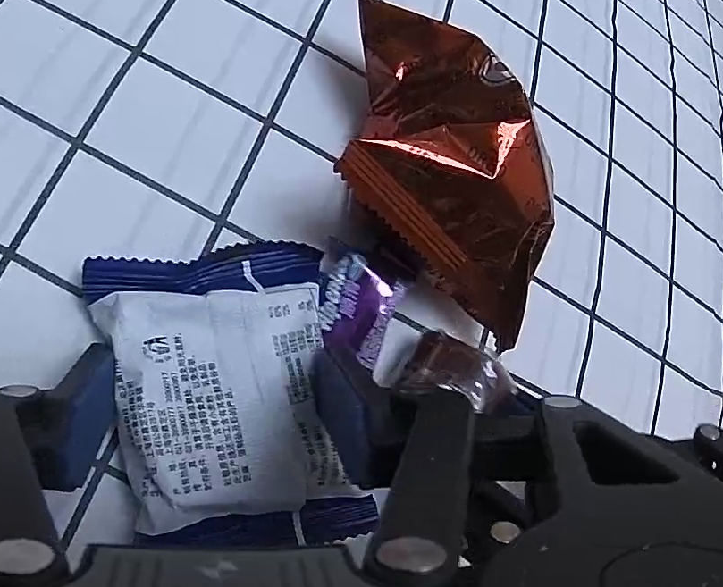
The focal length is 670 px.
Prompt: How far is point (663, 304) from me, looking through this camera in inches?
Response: 10.9 inches.

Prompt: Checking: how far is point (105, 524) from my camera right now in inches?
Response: 6.1 inches.

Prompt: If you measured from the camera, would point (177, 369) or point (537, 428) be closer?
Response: Point (537, 428).

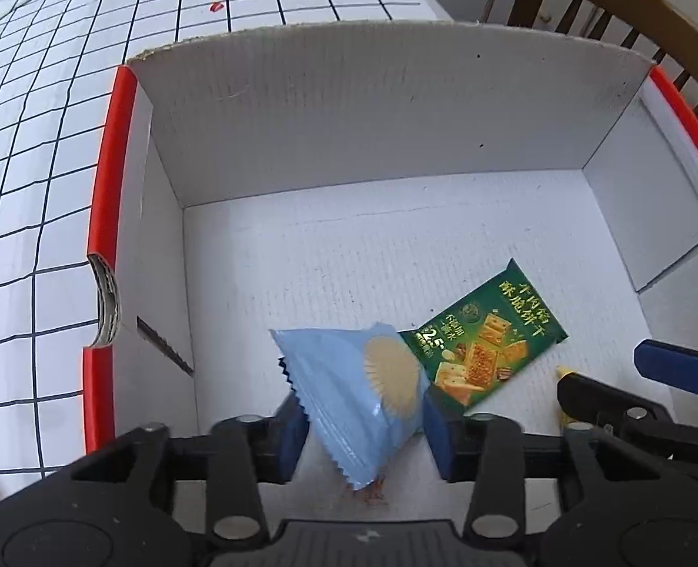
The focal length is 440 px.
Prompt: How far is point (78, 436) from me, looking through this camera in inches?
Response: 7.4 inches.

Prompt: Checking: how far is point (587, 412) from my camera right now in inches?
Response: 6.2 inches.

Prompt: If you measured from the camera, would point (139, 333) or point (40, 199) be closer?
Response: Point (139, 333).

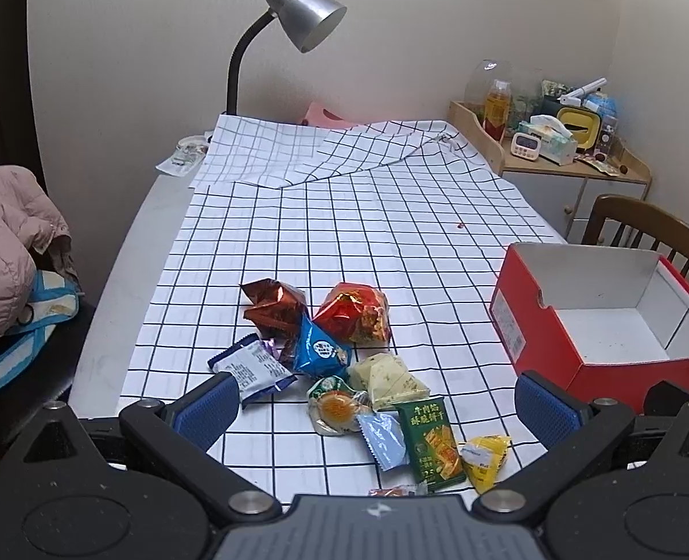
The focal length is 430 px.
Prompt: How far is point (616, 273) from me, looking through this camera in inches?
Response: 21.7 inches.

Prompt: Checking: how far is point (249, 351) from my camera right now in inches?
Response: 18.1 inches.

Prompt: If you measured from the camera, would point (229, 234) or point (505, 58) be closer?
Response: Point (229, 234).

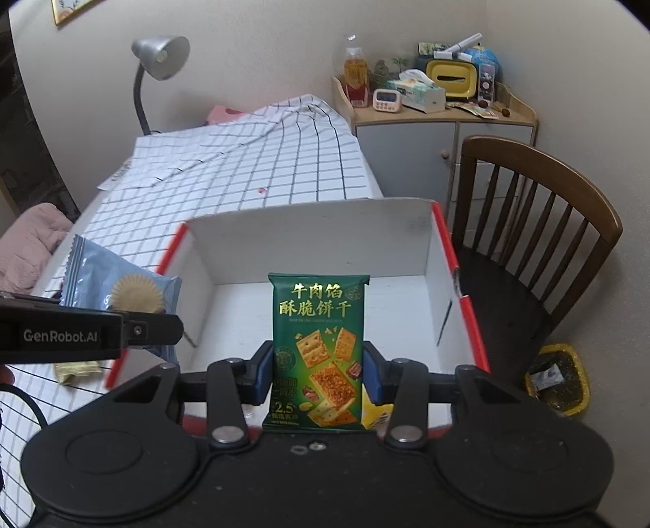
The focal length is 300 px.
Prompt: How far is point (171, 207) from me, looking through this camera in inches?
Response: 22.8 inches.

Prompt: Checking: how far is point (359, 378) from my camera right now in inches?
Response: 5.0 inches.

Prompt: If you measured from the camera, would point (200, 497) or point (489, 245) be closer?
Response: Point (200, 497).

